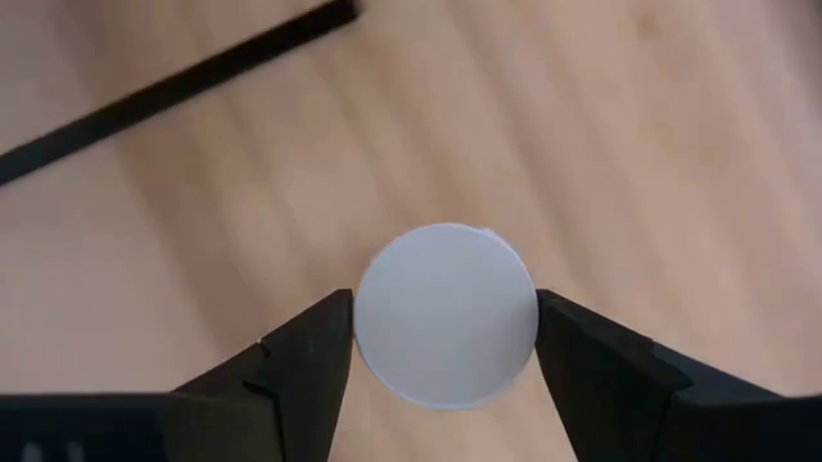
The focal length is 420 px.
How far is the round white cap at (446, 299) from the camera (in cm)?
9.8
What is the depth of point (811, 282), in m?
0.168
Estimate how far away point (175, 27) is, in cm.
16.7
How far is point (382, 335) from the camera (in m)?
0.098
